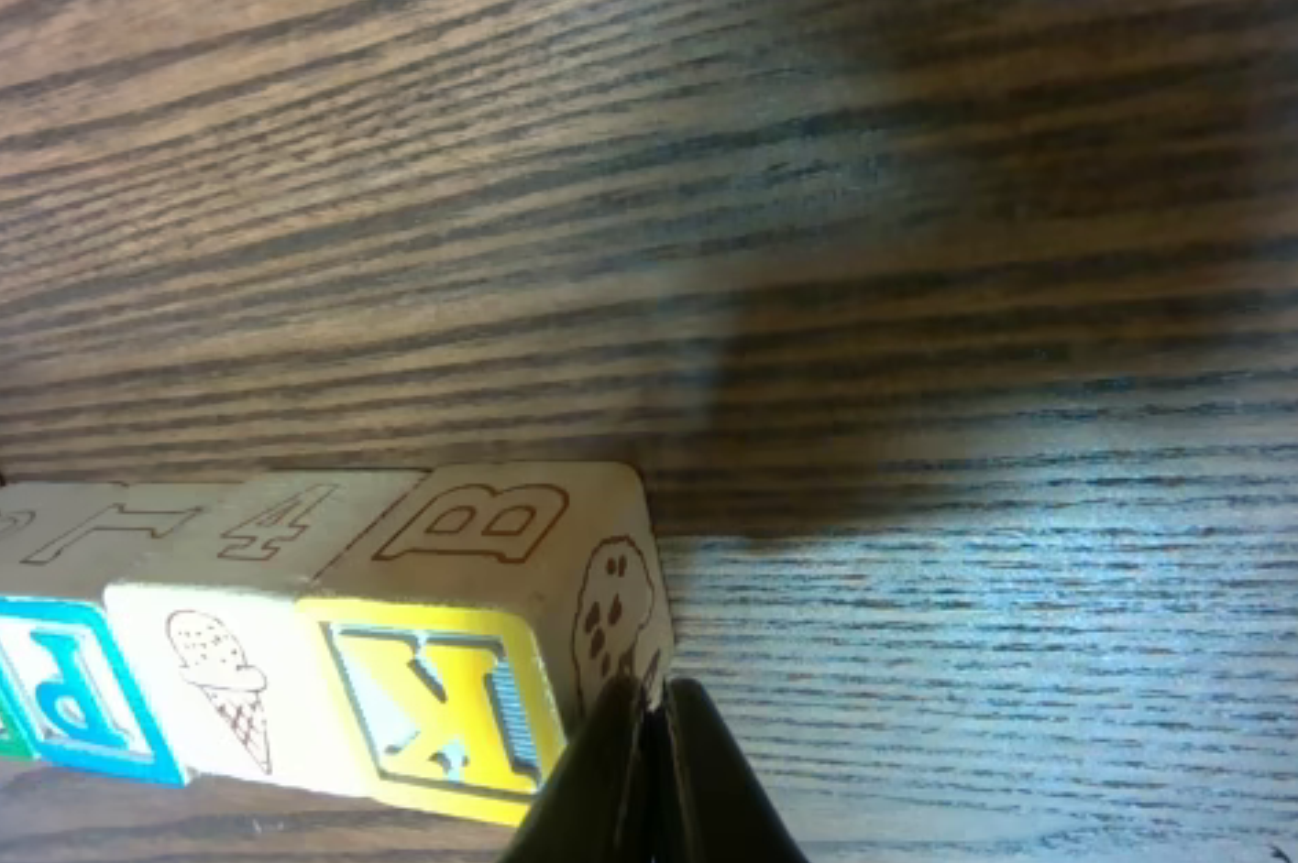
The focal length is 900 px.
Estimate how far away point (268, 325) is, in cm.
11.9
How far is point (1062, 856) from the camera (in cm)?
11.2
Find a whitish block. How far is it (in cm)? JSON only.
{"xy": [207, 622], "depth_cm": 10.0}
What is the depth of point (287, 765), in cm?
10.6
